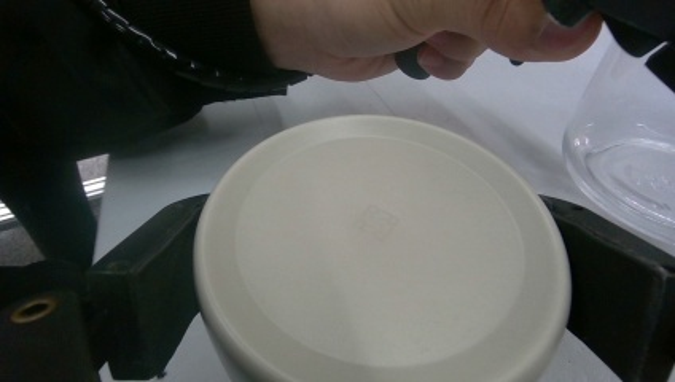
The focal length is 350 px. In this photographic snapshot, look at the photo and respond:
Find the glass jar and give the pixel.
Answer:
[629,167]

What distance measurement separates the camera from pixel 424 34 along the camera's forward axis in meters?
0.138

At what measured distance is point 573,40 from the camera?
9.7 cm

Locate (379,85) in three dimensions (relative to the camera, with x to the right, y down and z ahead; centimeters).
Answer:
(3.5, -8.7, 28.5)

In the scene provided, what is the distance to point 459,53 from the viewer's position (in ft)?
0.502

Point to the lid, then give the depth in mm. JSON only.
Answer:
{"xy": [382, 239], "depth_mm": 71}

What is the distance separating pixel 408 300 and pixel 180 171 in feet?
0.654

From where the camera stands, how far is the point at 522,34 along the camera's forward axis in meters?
0.103

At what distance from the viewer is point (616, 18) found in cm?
8.2

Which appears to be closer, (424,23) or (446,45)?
(424,23)

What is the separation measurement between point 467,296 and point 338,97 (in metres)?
0.231

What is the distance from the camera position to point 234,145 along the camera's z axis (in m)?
0.239

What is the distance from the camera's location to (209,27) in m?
0.168

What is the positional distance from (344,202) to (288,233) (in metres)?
0.014

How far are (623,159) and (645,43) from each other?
160 mm

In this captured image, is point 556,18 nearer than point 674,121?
Yes

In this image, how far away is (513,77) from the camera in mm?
284

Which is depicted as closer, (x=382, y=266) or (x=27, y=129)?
(x=382, y=266)

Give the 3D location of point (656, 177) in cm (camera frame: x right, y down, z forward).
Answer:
(18.6, -0.8, 20.0)
